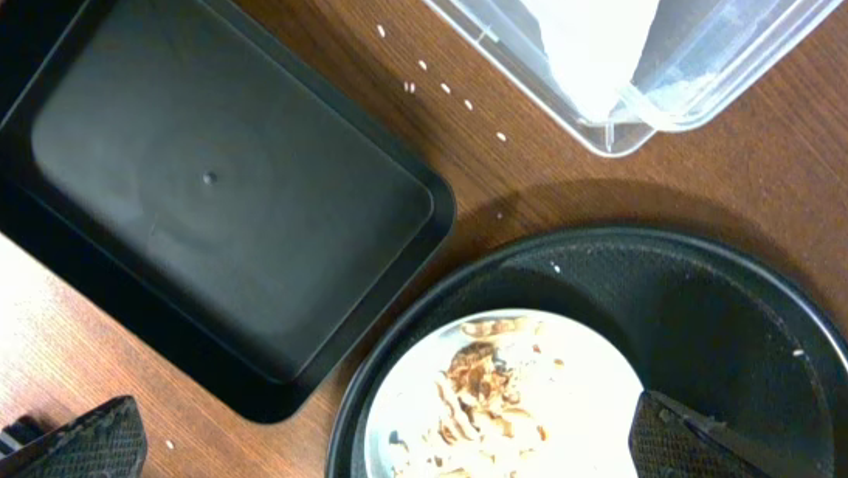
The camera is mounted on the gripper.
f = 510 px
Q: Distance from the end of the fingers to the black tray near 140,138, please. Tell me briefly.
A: The black tray near 140,138 sits 29.6 centimetres from the gripper's fingertips.
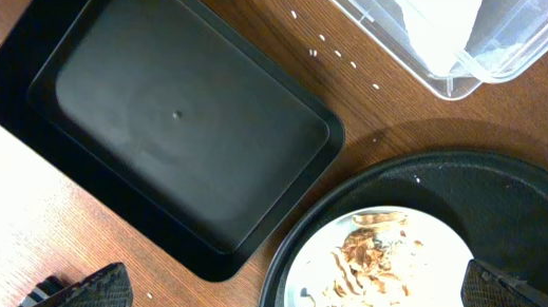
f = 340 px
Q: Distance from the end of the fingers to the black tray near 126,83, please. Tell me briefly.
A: The black tray near 126,83 sits 29.8 centimetres from the gripper's fingertips.
